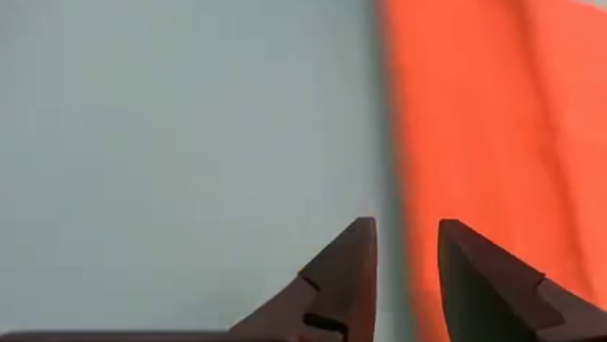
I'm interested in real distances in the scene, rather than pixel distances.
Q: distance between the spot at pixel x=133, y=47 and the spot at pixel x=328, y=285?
16.3 centimetres

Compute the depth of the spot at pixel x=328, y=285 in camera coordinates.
7.2 centimetres

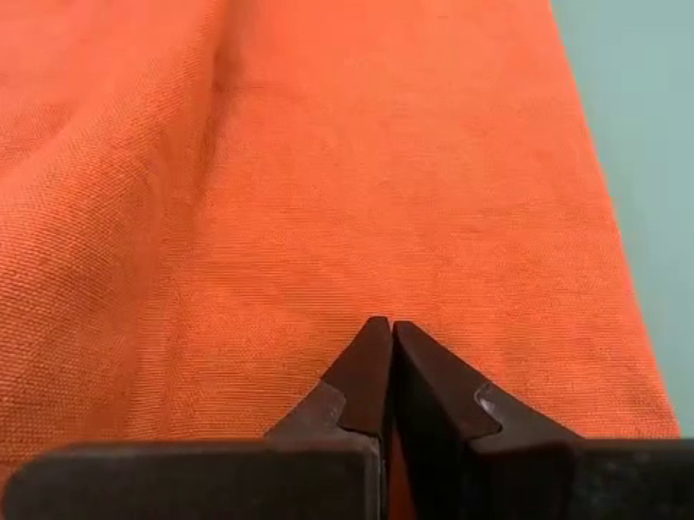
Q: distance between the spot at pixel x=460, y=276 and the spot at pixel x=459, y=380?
5.1 centimetres

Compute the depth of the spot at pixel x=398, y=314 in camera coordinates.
11.9 centimetres

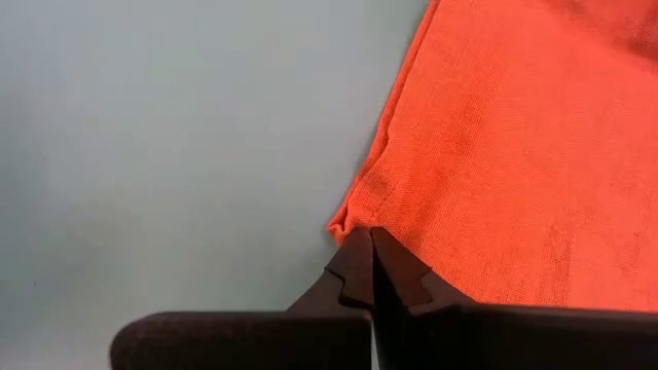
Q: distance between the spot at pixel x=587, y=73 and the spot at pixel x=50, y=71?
21.5 centimetres

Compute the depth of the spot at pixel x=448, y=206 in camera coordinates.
13.1 centimetres

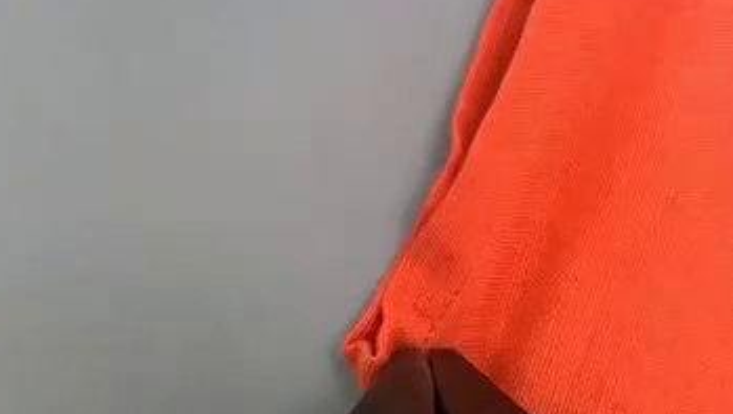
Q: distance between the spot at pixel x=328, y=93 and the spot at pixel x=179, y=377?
5.7 centimetres

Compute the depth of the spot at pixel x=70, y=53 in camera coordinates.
12.3 centimetres

